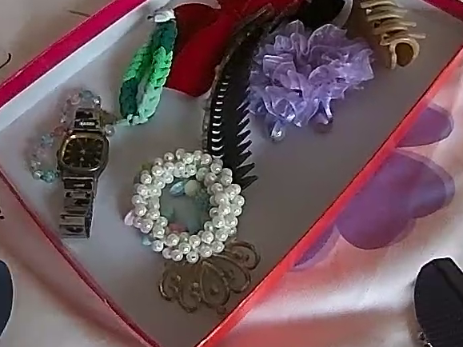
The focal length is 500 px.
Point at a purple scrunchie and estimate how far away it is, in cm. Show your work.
Position in the image: (311, 69)
Endpoints: (266, 41), (333, 105)
Size in pixels = √((333 − 266)² + (105 − 41)²) = 93 px
Actual size ≈ 5.6 cm
Depth = focal length × actual size / size in pixels = 500 × 5.6 / 93 = 30.1 cm
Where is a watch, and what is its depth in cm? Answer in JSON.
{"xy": [84, 157], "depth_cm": 28.1}
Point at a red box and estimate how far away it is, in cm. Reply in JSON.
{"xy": [112, 17], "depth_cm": 34.8}
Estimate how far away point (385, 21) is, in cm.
26.6
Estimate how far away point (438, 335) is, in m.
0.09
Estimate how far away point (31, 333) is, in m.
0.20
